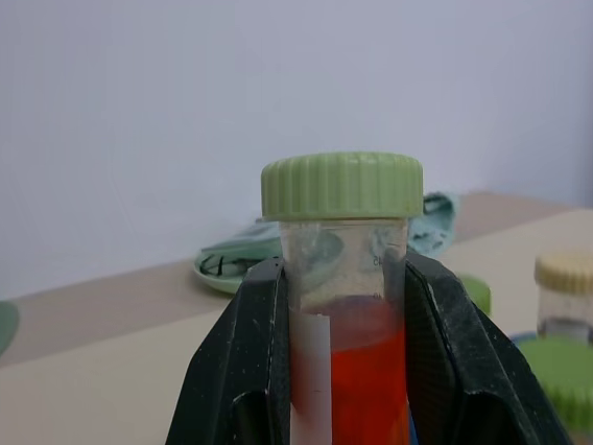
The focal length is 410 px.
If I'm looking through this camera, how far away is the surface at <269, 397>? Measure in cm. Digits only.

5.8

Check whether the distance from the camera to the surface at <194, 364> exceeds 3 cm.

yes

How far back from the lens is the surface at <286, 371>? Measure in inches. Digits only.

3.0

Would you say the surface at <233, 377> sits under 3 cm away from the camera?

no

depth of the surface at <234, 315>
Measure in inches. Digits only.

2.9

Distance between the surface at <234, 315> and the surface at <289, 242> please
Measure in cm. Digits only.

1.9

